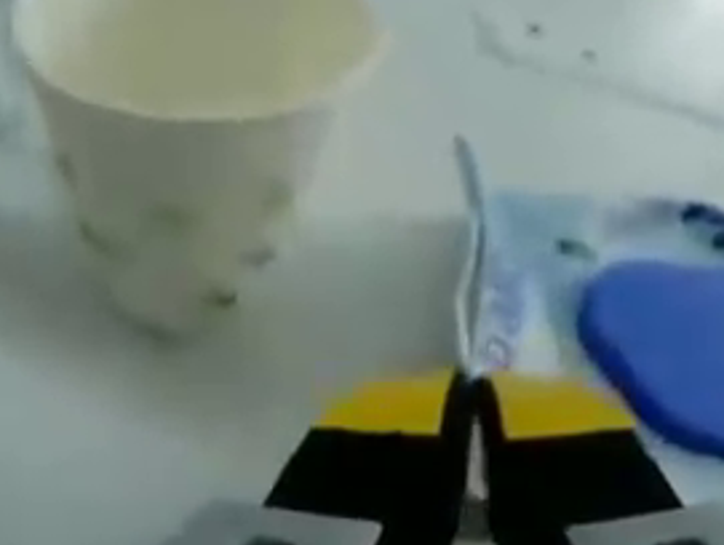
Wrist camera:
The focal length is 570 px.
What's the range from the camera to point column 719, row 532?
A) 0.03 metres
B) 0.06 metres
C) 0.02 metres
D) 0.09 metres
B
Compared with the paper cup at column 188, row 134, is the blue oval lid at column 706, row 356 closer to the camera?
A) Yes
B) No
B
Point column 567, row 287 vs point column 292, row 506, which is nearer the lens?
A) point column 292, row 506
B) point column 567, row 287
A
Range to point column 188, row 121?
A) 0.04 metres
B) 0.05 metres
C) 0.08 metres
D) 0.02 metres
C
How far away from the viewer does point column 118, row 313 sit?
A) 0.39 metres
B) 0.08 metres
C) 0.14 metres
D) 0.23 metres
C
